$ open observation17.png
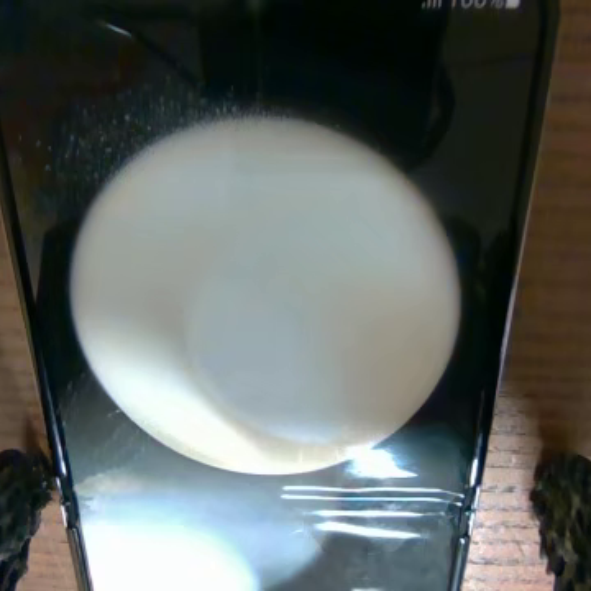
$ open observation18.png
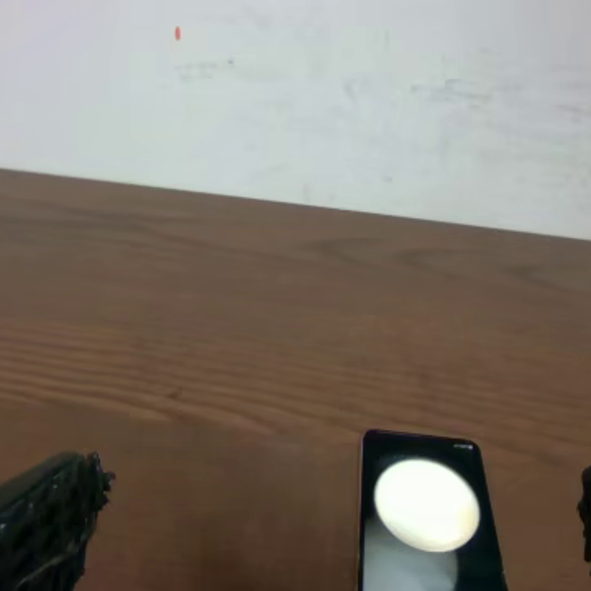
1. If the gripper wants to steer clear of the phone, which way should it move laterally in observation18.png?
Left
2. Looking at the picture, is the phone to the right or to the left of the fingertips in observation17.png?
Right
